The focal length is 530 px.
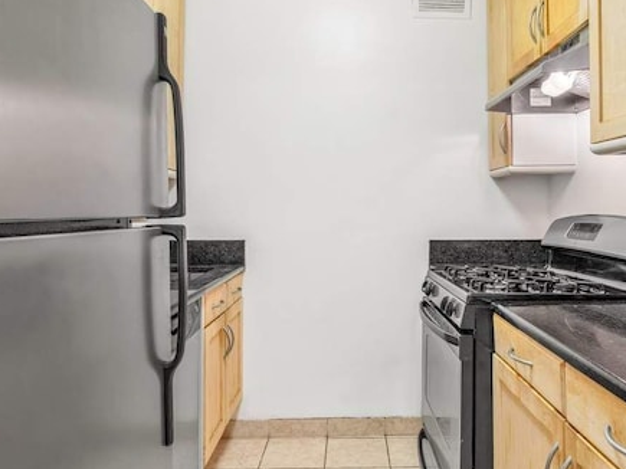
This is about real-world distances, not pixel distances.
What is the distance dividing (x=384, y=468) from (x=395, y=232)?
116 cm

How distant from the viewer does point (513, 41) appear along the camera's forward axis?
92.4 inches

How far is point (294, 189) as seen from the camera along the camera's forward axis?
113 inches

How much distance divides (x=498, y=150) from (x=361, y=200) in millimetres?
765

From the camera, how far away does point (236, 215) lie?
9.49 ft

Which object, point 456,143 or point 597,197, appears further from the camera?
point 456,143

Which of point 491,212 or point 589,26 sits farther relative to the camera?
point 491,212

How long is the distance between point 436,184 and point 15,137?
240cm

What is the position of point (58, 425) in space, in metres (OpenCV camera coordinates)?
(-0.36, 0.27, 0.81)

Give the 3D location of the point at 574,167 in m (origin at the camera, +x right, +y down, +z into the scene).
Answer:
(1.28, -0.33, 2.46)

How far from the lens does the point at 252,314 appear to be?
292 centimetres

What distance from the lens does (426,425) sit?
248 centimetres

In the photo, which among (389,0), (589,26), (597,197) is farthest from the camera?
(389,0)

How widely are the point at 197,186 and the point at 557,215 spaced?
6.35 feet

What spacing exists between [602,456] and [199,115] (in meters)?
2.45

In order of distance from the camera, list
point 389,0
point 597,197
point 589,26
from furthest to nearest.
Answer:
point 389,0, point 597,197, point 589,26

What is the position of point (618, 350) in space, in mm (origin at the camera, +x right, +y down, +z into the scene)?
(672, 256, 1118)

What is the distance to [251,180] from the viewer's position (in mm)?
2877

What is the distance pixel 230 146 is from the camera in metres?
2.87

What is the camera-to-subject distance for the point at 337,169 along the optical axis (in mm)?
2846

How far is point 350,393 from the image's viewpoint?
289 cm

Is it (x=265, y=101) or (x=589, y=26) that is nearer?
(x=589, y=26)

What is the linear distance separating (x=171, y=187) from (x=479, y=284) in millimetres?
1568
